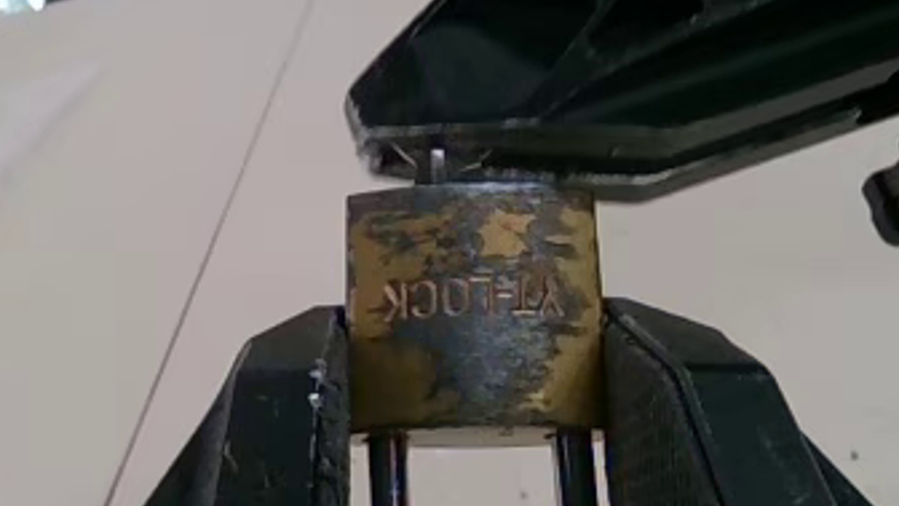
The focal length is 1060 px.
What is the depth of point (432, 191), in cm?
9.6
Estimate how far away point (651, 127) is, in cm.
9.6
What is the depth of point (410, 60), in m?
0.102
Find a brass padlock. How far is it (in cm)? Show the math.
Pixel: (474, 293)
Opposite edges: (349, 306), (600, 306)
Apparent span = 600 − 349 = 251 px
Actual span ≈ 2.2 cm
Distance = focal length × actual span ÷ apparent span = 1060 × 2.2 ÷ 251 = 9.3 cm
